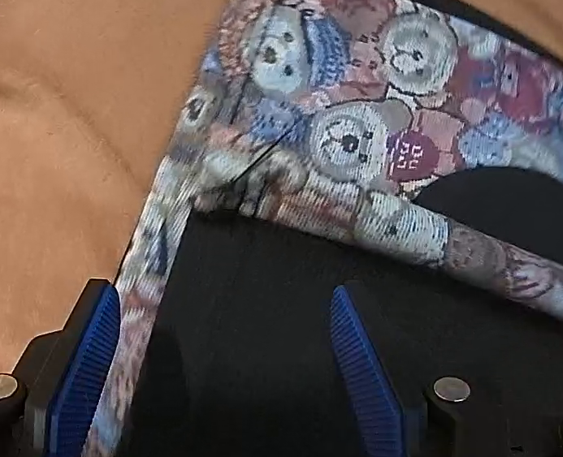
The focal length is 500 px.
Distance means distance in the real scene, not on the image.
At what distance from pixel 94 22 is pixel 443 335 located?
0.176 meters

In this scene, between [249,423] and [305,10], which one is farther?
[305,10]

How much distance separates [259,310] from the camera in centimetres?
16.0

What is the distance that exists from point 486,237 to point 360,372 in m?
0.102

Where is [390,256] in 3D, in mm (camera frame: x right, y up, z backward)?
(38, -10, -173)

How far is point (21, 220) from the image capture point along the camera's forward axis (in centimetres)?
15.4

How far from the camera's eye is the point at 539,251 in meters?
0.180

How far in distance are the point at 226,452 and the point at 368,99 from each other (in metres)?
0.137

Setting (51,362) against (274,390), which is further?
(274,390)

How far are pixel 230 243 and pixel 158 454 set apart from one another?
0.237 feet

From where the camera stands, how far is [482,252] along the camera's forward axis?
172mm

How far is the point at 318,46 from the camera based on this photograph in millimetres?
193

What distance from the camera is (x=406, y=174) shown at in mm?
184

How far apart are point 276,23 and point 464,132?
0.289 ft

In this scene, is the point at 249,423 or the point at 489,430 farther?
the point at 249,423

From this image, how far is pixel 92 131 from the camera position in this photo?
167 millimetres

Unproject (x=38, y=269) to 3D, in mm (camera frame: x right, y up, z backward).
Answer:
(-78, -15, -151)

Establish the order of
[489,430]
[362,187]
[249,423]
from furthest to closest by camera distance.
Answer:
[362,187], [249,423], [489,430]

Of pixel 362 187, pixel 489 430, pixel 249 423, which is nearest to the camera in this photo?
pixel 489 430

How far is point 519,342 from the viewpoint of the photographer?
17.3 cm

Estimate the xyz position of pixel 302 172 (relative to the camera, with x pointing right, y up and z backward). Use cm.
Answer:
(0.7, 1.9, -17.4)

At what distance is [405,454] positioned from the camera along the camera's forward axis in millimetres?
72

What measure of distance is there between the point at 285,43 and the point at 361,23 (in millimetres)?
35
